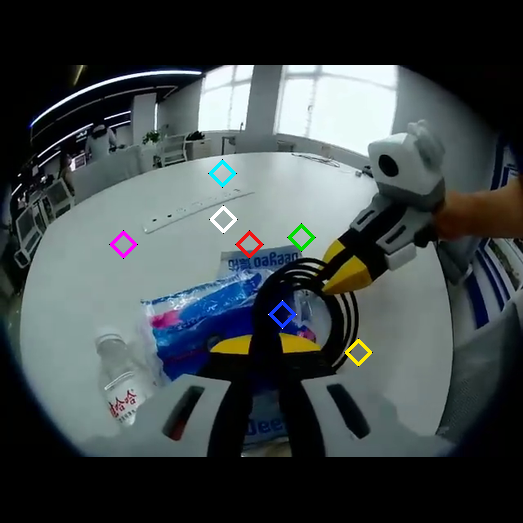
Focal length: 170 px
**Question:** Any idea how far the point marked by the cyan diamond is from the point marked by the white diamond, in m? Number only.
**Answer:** 0.357

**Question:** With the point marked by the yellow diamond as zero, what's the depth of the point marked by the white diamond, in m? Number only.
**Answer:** 0.161

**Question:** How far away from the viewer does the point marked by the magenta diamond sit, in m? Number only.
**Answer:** 0.225

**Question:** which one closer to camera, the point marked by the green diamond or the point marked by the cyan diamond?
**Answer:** point marked by the green diamond

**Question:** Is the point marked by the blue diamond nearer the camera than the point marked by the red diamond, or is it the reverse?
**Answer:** point marked by the blue diamond

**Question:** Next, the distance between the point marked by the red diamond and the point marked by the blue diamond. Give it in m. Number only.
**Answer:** 0.142

